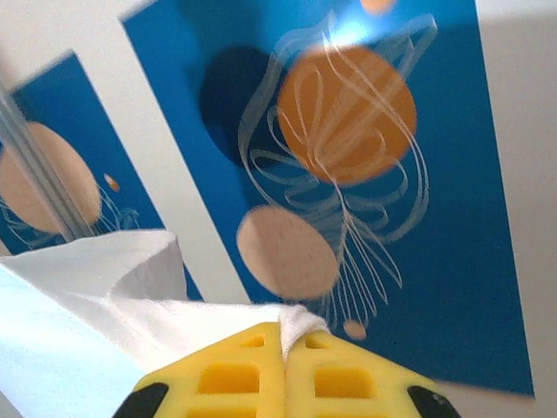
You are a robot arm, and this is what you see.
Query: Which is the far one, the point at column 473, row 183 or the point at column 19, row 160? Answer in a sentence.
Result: The farther one is the point at column 19, row 160.
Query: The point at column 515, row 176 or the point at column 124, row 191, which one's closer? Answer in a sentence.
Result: It's the point at column 515, row 176.
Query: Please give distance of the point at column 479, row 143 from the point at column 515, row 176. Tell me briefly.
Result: 48 mm or so.
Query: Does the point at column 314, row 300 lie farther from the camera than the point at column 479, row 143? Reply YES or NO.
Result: YES
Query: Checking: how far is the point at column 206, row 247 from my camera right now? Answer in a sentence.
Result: It's 661 mm away.
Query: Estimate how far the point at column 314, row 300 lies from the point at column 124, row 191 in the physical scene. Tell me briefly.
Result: Around 397 mm, point to point.
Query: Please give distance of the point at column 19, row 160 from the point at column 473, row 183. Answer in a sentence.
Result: My estimate is 806 mm.
